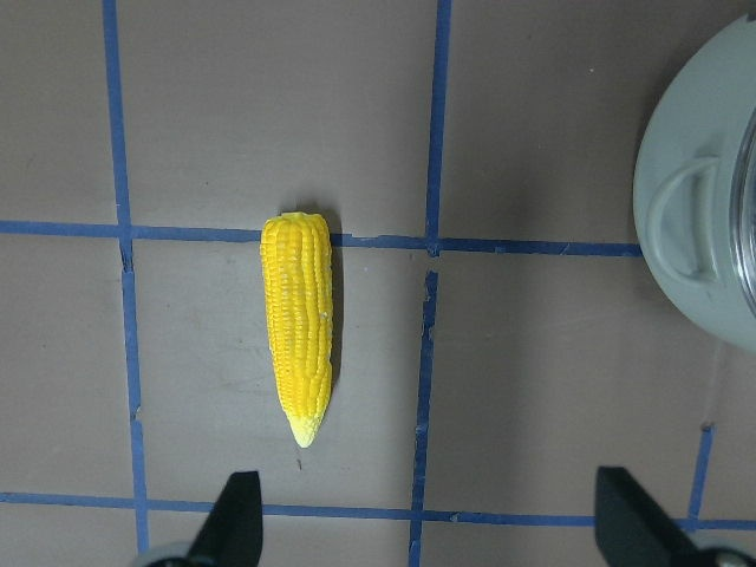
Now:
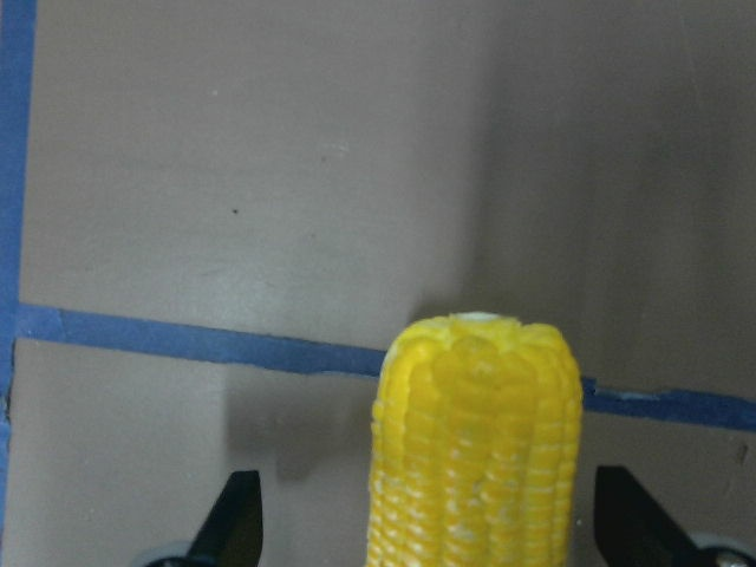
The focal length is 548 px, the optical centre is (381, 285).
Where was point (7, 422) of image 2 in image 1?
[132, 271]
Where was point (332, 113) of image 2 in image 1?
[238, 142]
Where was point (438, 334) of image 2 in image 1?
[275, 219]
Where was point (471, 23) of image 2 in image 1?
[285, 102]
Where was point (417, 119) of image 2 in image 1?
[270, 141]
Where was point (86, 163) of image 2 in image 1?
[149, 170]
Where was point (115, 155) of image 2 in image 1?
[159, 165]
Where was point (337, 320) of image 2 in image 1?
[251, 221]
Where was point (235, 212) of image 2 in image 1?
[207, 183]
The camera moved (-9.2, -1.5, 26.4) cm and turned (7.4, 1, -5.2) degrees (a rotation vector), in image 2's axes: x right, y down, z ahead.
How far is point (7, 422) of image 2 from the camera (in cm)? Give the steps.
Match in image 1: (132, 271)
Lens distortion: small
Corrected for the turn = (132, 271) rotated by (-7.4, -1, 5.2) degrees = (119, 319)
Shift in x = 119 - 7 = 112 px
Pixels from centre = 119 - 381 = -262 px
Depth = (focal length · move right - pixels from centre · move ahead) / shift = (548 · (-9.2) - (-262) · 26.4) / 112 = (-5041.6 - (-6916.8)) / 112 = 1875.2 / 112 = 16.7 cm
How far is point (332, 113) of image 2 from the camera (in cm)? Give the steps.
Match in image 1: (238, 142)
Lens distortion: small
Corrected for the turn = (238, 142) rotated by (-7.4, -1, 5.2) degrees = (242, 203)
Shift in x = 242 - 332 = -90 px
Pixels from centre = 242 - 381 = -139 px
Depth = (focal length · move right - pixels from centre · move ahead) / shift = (548 · (-9.2) - (-139) · 26.4) / (-90) = (-5041.6 - (-3669.6)) / (-90) = -1372 / (-90) = 15.2 cm
